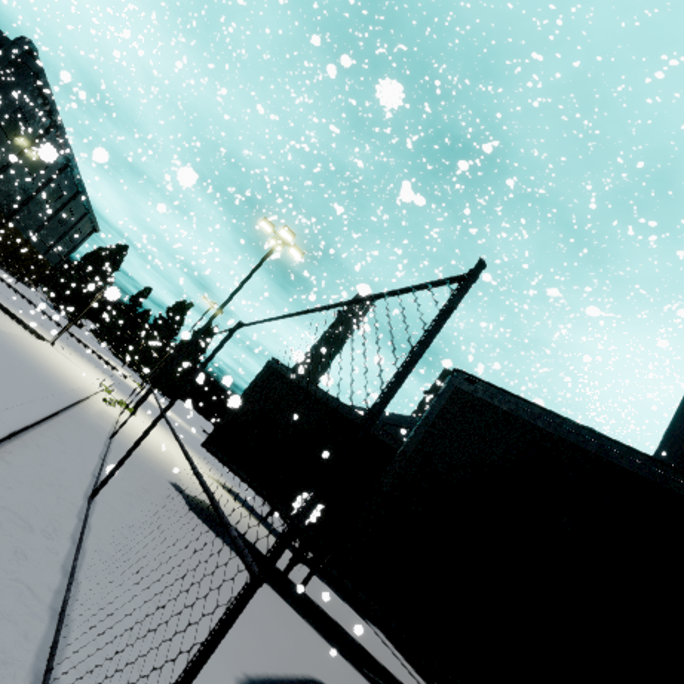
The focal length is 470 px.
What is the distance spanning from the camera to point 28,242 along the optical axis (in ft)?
208

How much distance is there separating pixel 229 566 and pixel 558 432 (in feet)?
21.6

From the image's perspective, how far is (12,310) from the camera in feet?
61.2

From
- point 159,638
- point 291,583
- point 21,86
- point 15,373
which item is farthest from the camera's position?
point 21,86

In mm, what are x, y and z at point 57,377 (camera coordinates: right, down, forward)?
(-7480, 925, 11802)

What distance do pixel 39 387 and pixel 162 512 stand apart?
354cm

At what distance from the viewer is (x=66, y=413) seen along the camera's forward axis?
9634 mm

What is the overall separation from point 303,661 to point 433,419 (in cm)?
440

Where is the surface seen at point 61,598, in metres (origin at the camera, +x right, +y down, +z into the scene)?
(-2.20, 1.99, 3.56)

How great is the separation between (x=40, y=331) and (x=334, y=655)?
59.2 feet

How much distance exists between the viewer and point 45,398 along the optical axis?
8421mm

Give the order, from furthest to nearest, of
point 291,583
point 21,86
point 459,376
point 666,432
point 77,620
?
point 21,86 → point 666,432 → point 291,583 → point 459,376 → point 77,620

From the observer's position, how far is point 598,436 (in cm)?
517

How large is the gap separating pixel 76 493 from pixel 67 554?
1809 millimetres

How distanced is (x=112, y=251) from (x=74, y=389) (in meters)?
71.6

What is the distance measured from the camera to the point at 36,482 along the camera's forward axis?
5.19 meters

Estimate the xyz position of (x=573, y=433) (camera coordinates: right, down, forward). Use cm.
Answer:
(237, 95, 520)

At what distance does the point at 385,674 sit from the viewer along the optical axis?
1054cm

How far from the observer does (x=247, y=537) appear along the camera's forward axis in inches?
515

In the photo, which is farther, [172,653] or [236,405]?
[172,653]

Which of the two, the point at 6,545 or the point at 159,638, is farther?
the point at 159,638

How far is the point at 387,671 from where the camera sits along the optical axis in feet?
36.2

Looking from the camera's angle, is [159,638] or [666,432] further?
[666,432]
